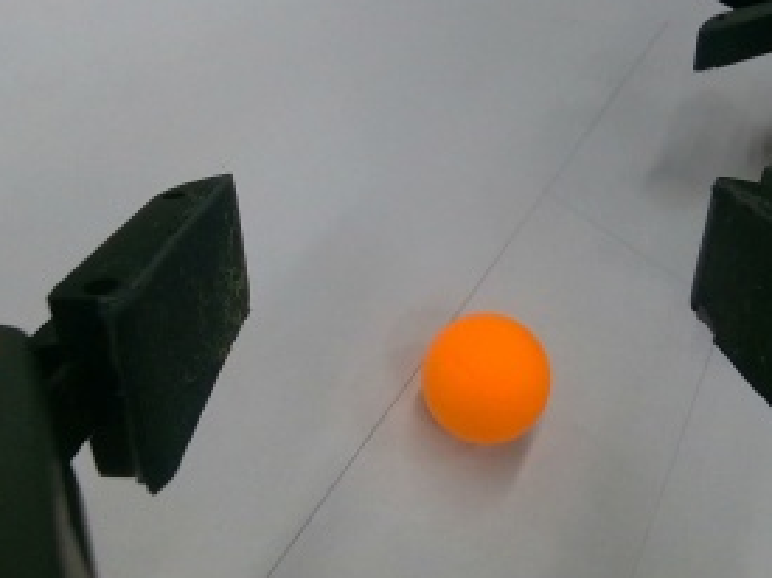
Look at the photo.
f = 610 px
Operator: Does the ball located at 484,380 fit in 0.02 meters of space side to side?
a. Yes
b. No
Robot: b
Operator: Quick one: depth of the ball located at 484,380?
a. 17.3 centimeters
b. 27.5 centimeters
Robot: a
